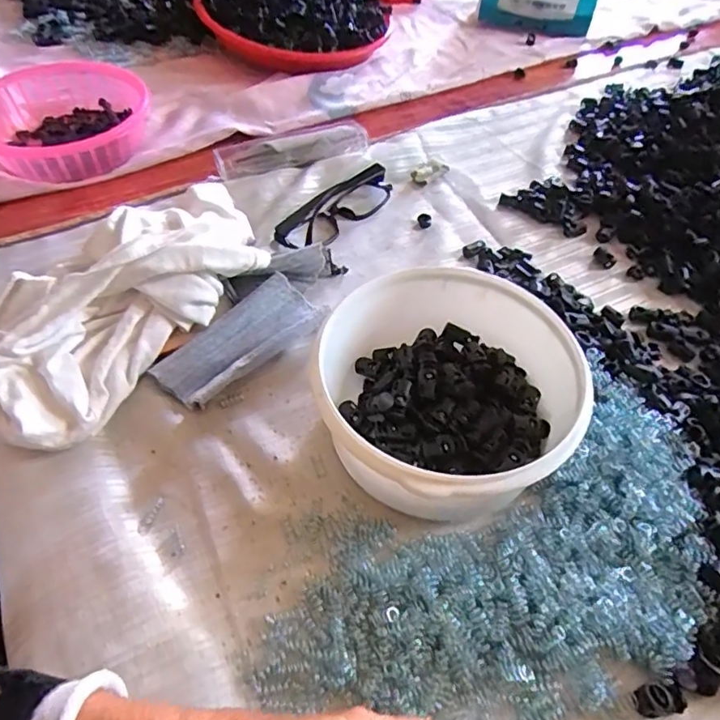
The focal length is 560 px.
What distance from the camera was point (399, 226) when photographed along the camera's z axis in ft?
1.731

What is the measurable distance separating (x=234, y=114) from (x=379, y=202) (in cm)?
23.4

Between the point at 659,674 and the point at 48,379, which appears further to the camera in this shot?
the point at 48,379

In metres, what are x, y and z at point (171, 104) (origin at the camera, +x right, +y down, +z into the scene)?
(-0.234, -0.318, 0.690)

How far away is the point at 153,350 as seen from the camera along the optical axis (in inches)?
16.08

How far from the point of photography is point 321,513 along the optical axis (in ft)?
1.143

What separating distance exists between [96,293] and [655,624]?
40.4 cm

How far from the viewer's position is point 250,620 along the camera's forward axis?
31.3cm

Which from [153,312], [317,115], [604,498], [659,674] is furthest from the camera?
[317,115]

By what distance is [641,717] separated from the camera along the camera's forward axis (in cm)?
28.9

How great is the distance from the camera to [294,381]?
1.347 ft

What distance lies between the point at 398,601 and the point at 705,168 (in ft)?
1.577

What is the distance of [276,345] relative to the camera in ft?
1.357

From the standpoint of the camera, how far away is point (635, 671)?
0.973 feet

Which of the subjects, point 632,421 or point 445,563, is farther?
point 632,421

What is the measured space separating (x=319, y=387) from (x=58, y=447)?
182 mm

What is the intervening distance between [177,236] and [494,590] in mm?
320

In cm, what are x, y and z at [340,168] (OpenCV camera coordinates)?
(-1.9, -18.9, 55.1)

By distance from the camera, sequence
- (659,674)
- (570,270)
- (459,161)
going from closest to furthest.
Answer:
(659,674) < (570,270) < (459,161)

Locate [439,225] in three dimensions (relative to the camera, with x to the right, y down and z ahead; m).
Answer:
(0.075, -0.127, 0.529)

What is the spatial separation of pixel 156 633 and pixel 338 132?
479 millimetres

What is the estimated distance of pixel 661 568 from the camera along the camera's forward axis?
0.314 meters

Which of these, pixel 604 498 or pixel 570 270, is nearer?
pixel 604 498
